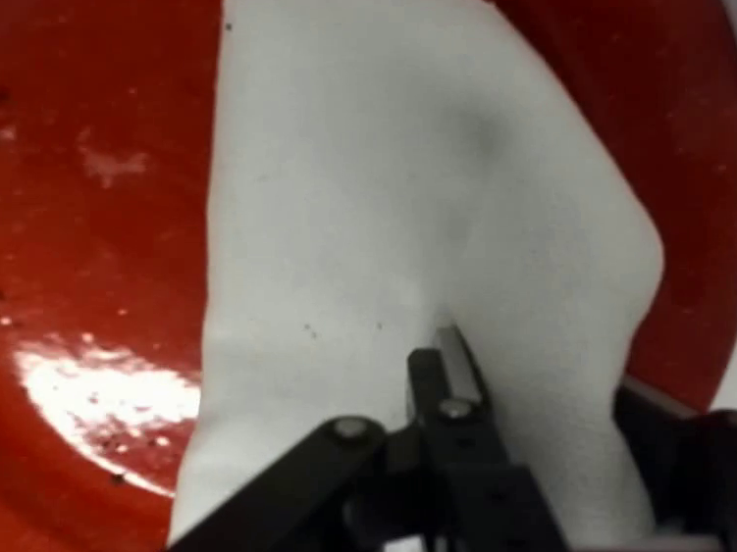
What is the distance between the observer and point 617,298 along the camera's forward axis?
0.460ft

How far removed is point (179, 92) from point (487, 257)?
0.306ft

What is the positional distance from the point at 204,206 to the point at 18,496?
105mm

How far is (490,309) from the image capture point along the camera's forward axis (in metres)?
0.150

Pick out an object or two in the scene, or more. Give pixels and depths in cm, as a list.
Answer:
- plate [30,169]: 19.0 cm
- cloth [354,188]: 16.1 cm

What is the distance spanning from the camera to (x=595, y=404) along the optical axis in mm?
133

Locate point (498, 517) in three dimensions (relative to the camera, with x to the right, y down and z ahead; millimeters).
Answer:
(16, 30, 89)

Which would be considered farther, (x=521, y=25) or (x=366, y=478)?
(x=521, y=25)

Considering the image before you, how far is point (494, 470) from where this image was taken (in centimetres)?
10.0

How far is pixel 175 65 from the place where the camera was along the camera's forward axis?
186 millimetres

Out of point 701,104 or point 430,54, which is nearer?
point 430,54

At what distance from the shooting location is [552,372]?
137 mm

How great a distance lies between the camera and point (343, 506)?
4.24 inches

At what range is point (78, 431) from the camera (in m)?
0.217

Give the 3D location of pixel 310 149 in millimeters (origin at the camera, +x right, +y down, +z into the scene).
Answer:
(-13, -28, 161)

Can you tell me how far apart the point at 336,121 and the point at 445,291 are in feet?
0.146

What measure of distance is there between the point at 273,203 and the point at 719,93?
109 mm

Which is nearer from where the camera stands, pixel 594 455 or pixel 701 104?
pixel 594 455
